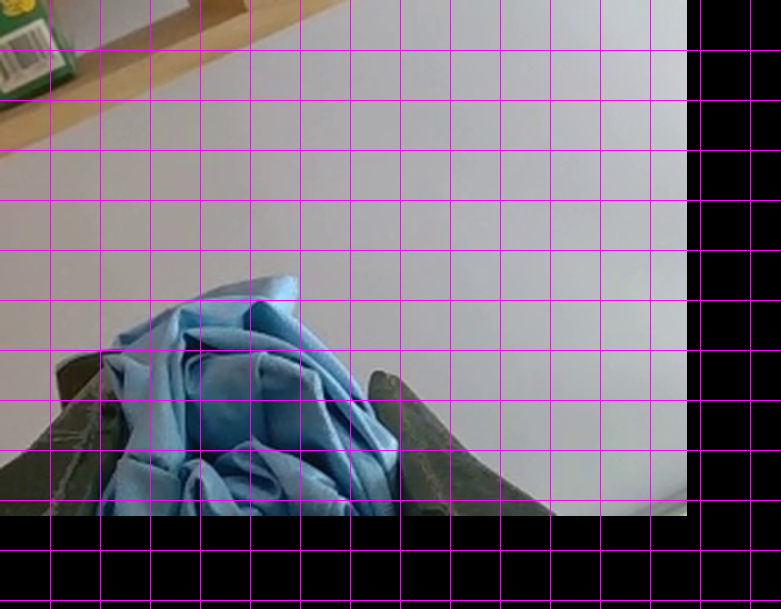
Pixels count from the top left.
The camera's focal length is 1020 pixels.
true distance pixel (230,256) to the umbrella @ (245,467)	67 cm
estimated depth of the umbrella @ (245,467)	11 cm
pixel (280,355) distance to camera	12 cm
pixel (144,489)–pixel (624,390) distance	85 cm
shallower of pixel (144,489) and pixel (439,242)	pixel (144,489)
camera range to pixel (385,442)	12 cm
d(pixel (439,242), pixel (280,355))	71 cm
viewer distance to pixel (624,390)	90 cm
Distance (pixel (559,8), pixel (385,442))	73 cm
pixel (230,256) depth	78 cm
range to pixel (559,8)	80 cm
